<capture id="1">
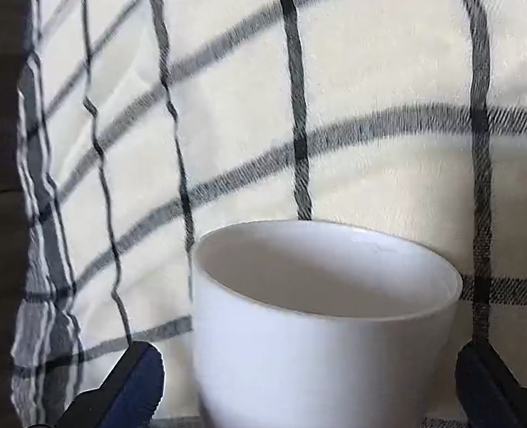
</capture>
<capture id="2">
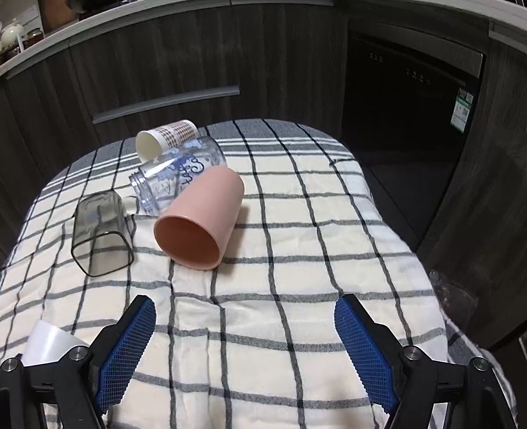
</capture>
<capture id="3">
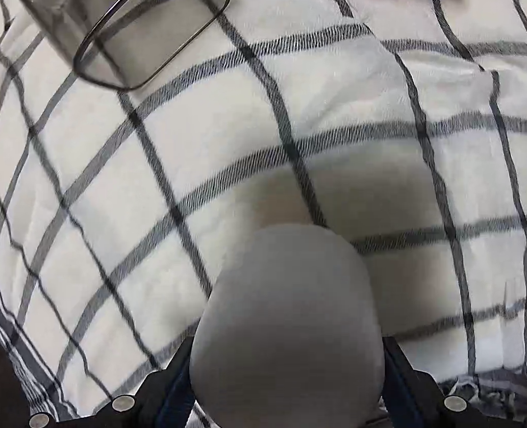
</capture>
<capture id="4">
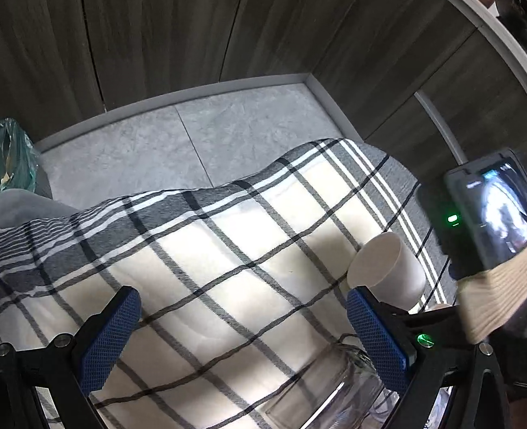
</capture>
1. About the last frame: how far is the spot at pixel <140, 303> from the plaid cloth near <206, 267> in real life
about 10.7 centimetres
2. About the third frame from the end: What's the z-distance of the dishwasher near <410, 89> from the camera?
about 55.7 centimetres
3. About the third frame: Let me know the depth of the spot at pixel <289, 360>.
about 7.8 centimetres
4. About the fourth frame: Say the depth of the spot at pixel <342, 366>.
about 21.2 centimetres
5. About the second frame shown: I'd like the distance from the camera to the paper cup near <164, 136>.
about 38.3 centimetres
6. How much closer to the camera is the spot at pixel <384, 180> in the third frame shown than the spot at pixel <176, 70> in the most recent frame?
51.5 centimetres
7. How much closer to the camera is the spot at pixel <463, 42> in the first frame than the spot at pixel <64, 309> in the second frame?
11.6 centimetres
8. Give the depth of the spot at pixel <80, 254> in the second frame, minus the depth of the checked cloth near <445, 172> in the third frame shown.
16.2 centimetres
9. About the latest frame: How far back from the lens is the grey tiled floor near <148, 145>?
about 75.1 centimetres
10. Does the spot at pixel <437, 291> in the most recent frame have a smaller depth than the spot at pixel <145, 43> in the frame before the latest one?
nope
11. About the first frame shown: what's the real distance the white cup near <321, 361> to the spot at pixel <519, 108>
about 8.8 centimetres
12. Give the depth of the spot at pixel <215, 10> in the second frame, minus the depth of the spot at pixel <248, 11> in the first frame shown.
54.3 centimetres
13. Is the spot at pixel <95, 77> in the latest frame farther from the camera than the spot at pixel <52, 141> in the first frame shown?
yep
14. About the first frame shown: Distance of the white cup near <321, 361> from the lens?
about 8.4 centimetres
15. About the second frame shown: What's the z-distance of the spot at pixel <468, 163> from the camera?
about 42.1 centimetres
